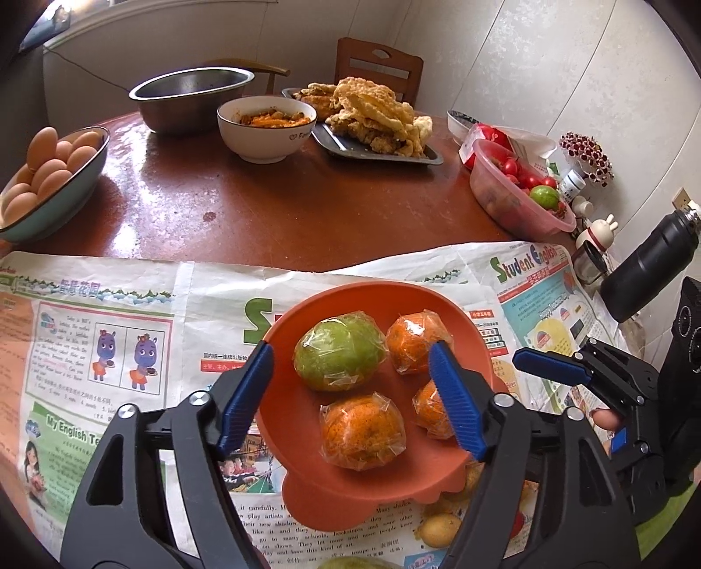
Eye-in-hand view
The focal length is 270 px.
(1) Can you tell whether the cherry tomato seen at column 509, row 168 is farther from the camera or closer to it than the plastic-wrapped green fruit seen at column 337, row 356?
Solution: farther
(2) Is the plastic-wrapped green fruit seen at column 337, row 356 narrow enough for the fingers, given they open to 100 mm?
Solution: yes
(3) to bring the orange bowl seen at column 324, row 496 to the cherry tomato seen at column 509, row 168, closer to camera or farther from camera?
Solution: farther
